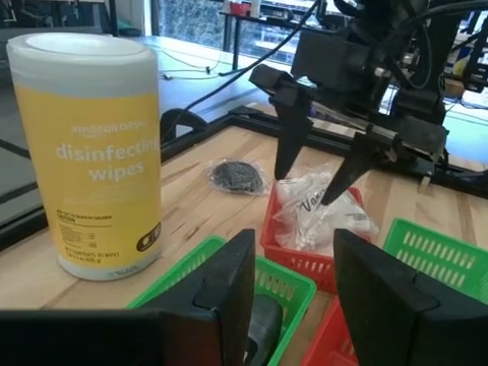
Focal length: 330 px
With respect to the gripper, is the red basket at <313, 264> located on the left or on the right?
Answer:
right
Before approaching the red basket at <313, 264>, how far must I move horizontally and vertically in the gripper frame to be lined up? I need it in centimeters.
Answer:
right 3.3 cm, then down 13.0 cm
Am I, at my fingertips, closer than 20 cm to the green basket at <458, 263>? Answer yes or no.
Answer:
no
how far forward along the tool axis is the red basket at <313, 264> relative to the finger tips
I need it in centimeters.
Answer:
18.5 cm
